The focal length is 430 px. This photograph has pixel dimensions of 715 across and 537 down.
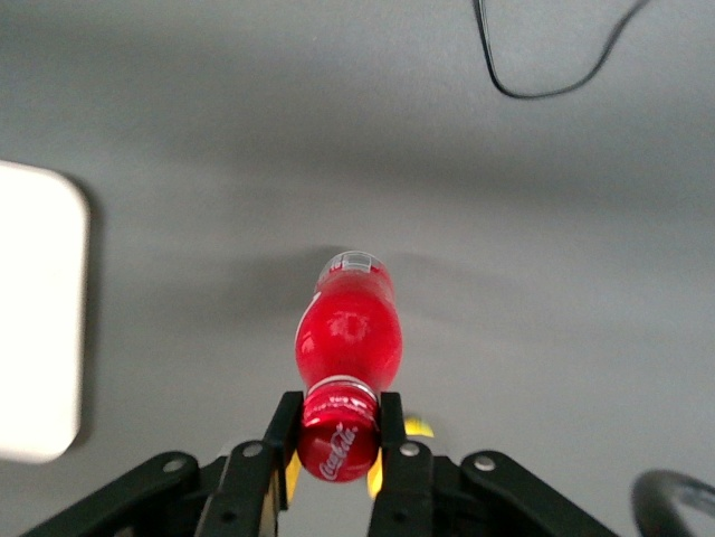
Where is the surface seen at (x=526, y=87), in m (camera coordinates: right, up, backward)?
(0.128, 0.141, -0.333)

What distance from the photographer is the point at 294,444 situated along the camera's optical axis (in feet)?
0.44

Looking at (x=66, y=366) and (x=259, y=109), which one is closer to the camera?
(x=259, y=109)

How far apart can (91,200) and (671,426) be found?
565mm

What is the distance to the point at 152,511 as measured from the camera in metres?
0.10

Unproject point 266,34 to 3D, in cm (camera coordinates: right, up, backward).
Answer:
(-7.2, 17.6, -32.0)

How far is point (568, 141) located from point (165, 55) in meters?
0.32

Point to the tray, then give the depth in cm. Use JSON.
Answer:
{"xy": [39, 303], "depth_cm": 36.7}

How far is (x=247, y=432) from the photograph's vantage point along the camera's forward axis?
405 millimetres

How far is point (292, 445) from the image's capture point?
0.13 metres

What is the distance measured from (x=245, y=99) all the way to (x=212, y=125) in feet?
0.11

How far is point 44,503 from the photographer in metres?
0.42

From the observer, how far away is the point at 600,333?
387 mm

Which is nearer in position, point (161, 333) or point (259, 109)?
point (259, 109)

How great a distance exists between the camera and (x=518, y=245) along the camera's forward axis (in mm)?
364

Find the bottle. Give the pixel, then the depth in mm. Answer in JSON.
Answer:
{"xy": [348, 333], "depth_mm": 182}

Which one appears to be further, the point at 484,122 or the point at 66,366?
the point at 66,366

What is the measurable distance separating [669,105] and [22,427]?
0.63 meters

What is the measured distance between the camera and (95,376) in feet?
1.27
